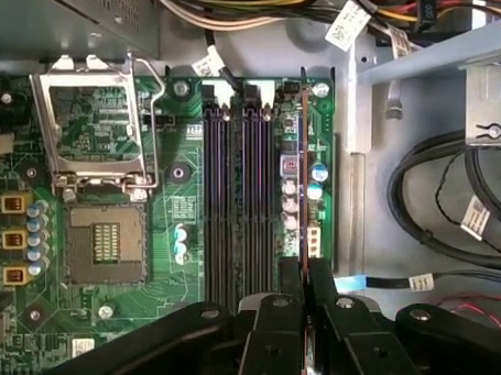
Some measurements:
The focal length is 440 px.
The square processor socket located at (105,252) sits 9 inches from the camera.
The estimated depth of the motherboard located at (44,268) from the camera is 9 inches.
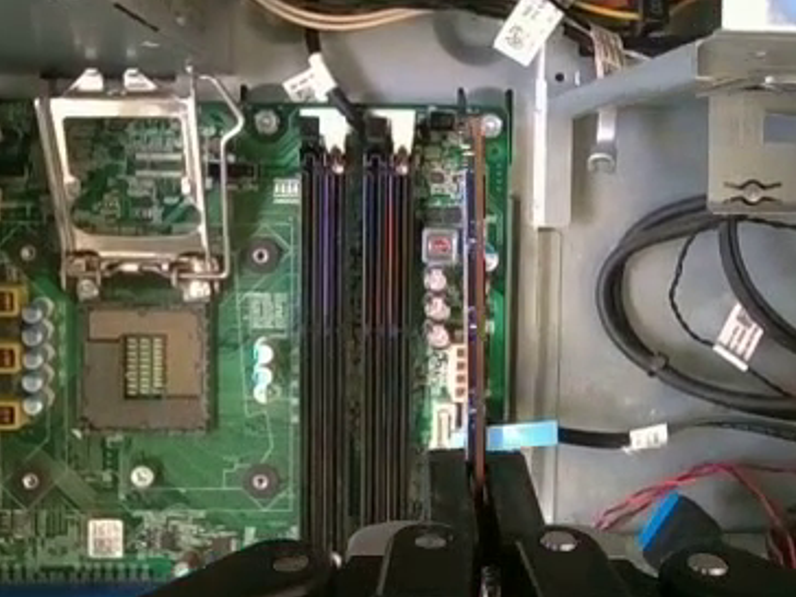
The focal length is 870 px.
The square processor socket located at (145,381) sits 11 inches from the camera.
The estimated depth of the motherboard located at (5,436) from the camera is 11 inches.
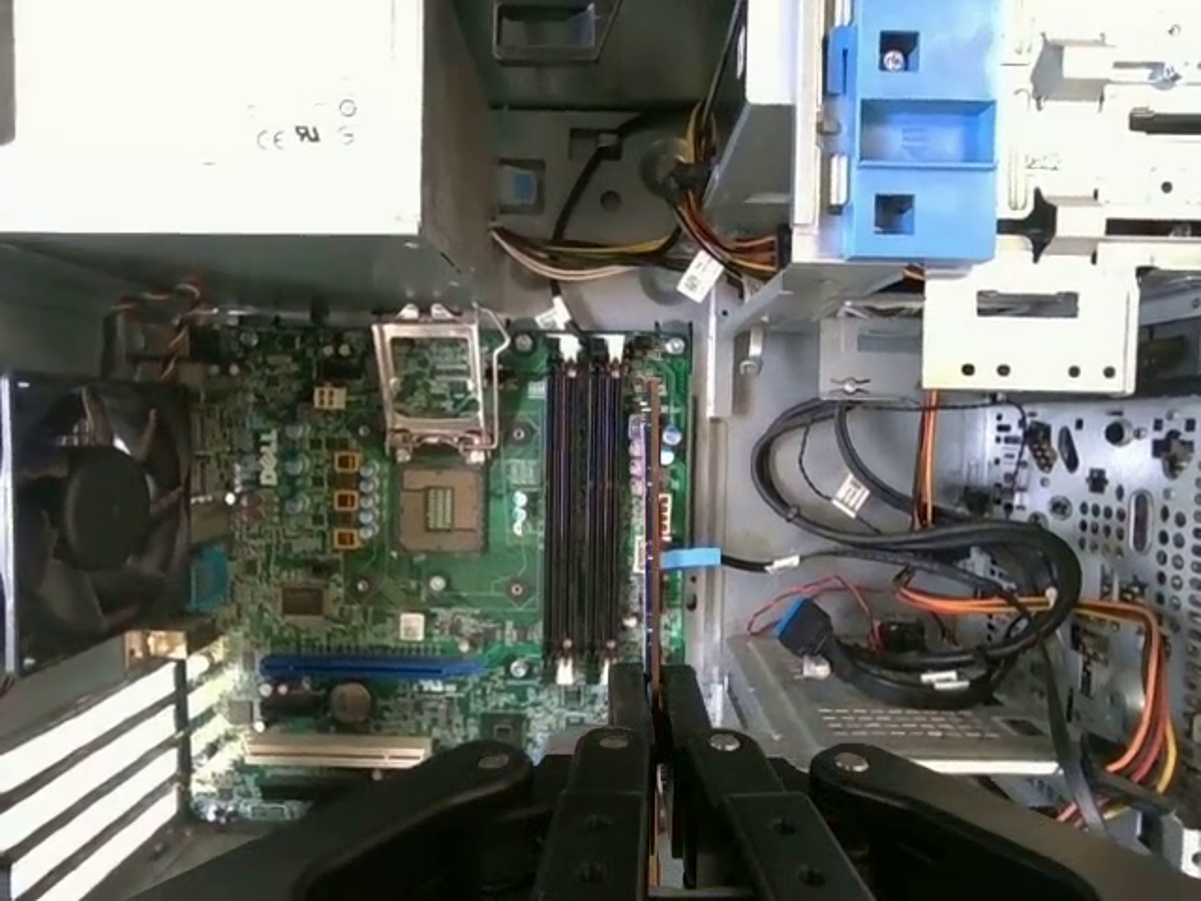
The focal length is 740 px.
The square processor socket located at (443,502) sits 14 inches from the camera.
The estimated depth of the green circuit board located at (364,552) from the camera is 14 inches.
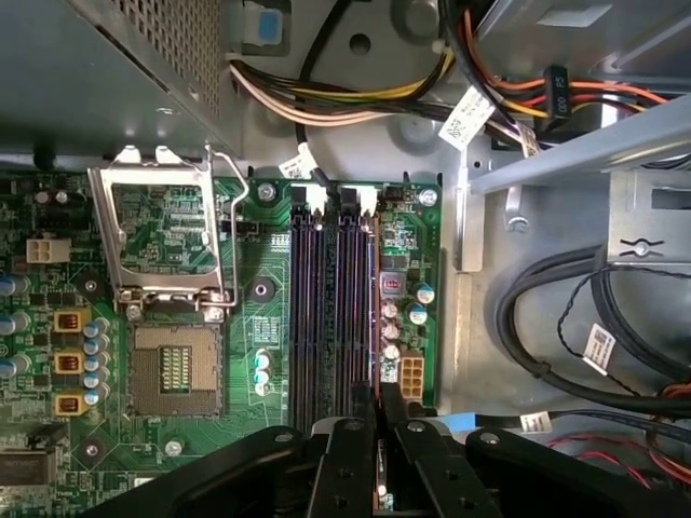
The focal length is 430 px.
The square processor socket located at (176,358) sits 7 inches from the camera.
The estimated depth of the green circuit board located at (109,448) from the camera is 8 inches.
